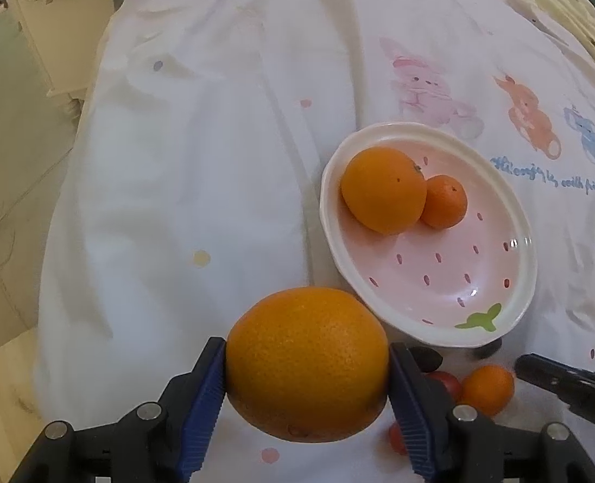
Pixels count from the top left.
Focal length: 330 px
Which is farther away in this picture, the spot at pixel (261,412) or the spot at pixel (360,262)?

spot at pixel (360,262)

How far would I have to move to get from the spot at pixel (421,111) to the spot at pixel (261,412) in a straight line? [m] Roughly is fine. Leave out the unit.

0.32

I'd like to know which is nearer the camera: the spot at pixel (260,240) or the spot at pixel (421,111).

spot at pixel (260,240)

Give the depth of the spot at pixel (498,153) relative to the camera. [m] Roughly is fine. Leave out the unit.

0.31

For this image, determine the depth of the spot at pixel (468,386). [m] Roughly is fine. Leave out the unit.

0.19

Check: the spot at pixel (272,37) nearer than 0.42 m to camera?

yes

What's the as-the-crow-flies distance from the spot at pixel (498,153) to the spot at pixel (468,386)? [m] Roughly is fine. Leave out the unit.

0.25

